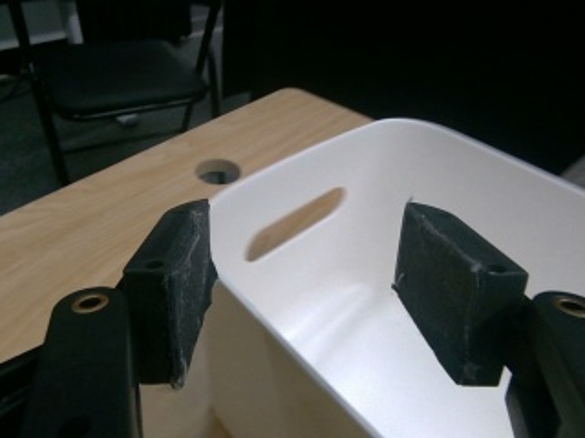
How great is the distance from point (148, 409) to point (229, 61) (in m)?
1.184

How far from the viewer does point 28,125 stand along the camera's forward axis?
149.3 cm

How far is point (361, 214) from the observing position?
284 mm

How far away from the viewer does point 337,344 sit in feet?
0.932

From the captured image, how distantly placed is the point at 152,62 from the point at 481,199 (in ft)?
3.274

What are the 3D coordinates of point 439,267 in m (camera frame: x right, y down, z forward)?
(0.031, 0.010, 0.085)

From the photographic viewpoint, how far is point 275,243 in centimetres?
36.1

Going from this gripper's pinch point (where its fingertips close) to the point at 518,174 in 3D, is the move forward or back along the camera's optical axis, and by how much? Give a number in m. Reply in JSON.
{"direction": "forward", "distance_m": 0.122}

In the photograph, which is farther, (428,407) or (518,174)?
(428,407)

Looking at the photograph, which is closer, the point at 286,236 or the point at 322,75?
the point at 286,236

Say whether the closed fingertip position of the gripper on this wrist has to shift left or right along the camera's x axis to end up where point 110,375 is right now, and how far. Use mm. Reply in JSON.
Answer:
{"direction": "left", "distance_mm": 27}

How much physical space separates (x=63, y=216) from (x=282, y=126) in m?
0.289

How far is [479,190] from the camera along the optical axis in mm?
251

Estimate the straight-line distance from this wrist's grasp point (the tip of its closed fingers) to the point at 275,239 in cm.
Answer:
25.3

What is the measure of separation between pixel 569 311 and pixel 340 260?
0.229m

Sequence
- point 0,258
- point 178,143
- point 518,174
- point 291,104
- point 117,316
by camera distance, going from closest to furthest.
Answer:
1. point 117,316
2. point 518,174
3. point 0,258
4. point 178,143
5. point 291,104

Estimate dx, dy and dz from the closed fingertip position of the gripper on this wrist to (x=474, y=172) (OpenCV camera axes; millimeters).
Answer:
(109, -36, 136)

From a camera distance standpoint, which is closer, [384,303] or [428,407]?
[428,407]

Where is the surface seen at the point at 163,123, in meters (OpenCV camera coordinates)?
(-0.523, -0.388, 1.576)

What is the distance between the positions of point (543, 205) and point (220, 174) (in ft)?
0.985

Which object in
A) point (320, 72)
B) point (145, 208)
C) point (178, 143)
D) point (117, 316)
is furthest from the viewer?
point (320, 72)

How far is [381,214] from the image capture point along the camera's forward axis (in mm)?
287

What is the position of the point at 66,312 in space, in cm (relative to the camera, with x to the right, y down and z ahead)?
(-3.7, 1.5, 6.2)

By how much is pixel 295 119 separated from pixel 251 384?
0.429 meters

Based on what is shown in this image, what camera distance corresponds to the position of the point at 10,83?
5.632ft

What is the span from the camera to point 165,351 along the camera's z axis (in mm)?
70

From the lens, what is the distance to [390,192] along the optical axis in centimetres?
27.9
